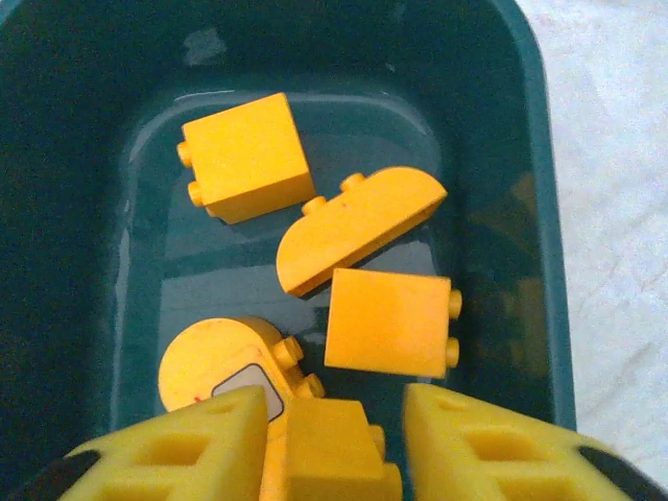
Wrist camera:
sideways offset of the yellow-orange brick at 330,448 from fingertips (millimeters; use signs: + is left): 1
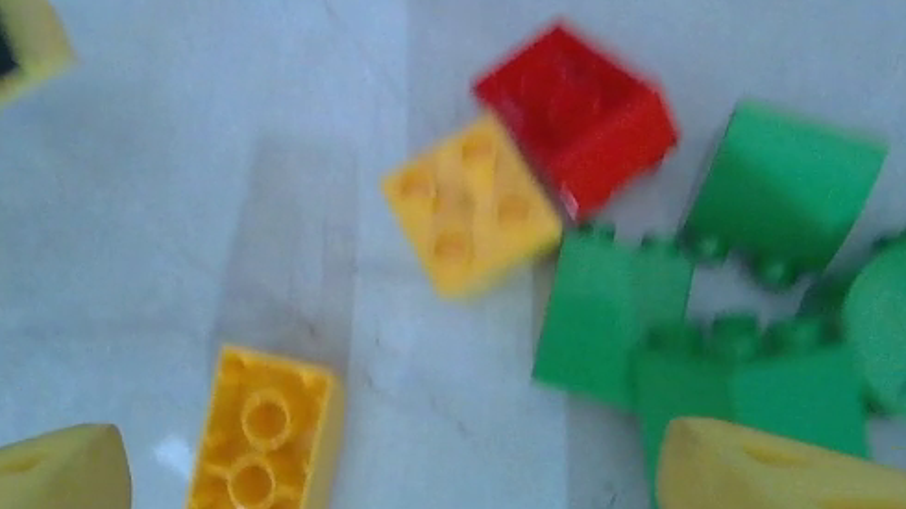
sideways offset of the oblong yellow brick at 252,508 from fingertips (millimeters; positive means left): 33
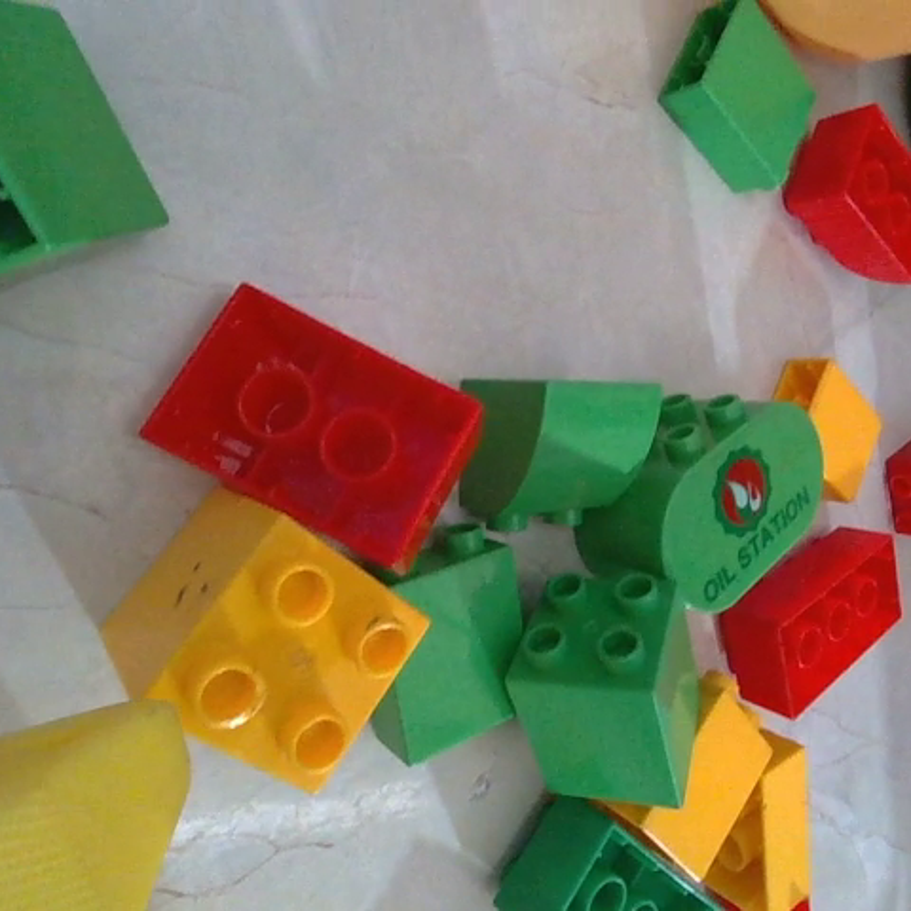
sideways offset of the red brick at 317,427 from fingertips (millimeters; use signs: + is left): 40
